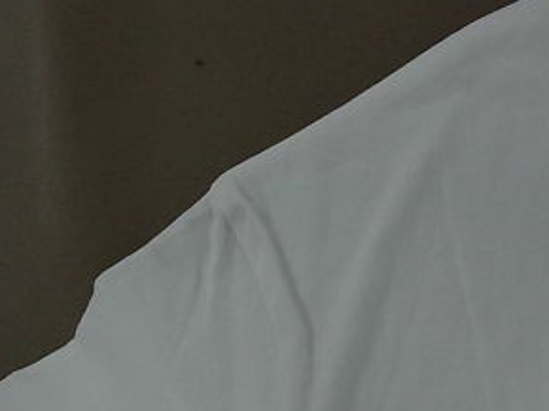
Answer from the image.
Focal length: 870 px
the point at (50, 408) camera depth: 38.1 centimetres
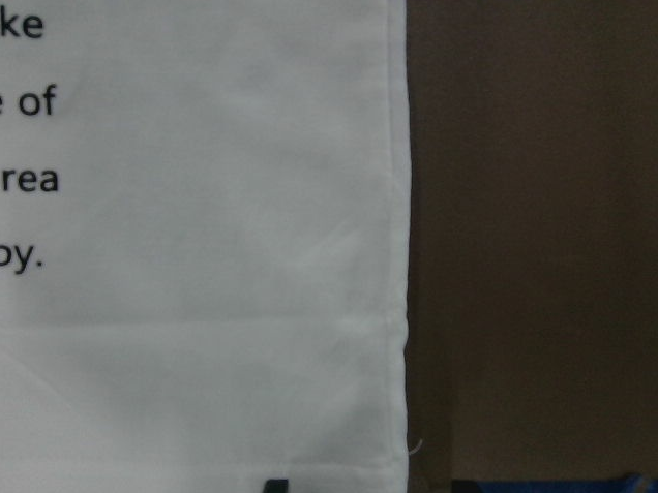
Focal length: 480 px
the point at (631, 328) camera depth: 15.4 centimetres
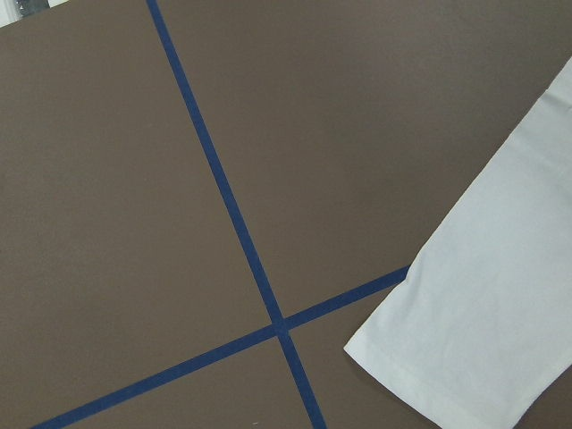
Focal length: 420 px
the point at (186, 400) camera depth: 32.6 centimetres
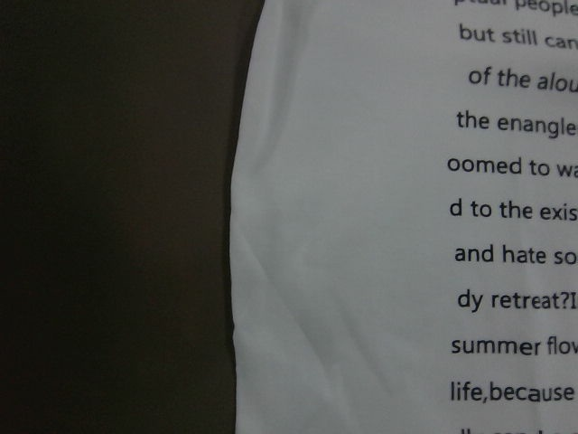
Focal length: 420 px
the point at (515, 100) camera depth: 21.2 centimetres
